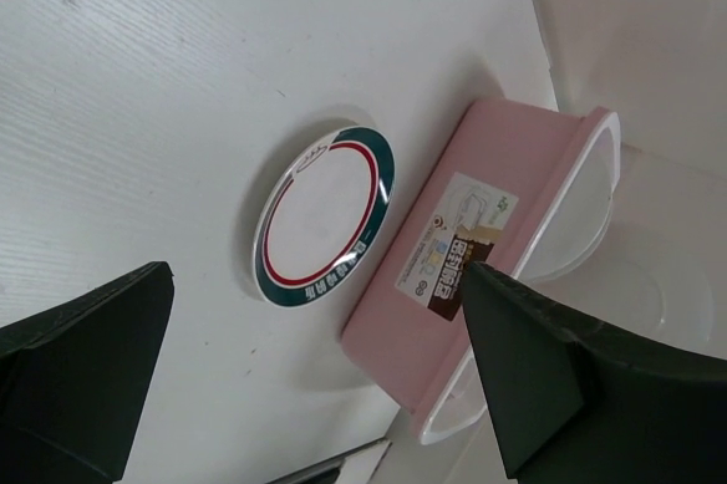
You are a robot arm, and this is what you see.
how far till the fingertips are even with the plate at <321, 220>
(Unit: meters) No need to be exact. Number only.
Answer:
0.20
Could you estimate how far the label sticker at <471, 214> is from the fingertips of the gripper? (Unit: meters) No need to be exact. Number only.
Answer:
0.41
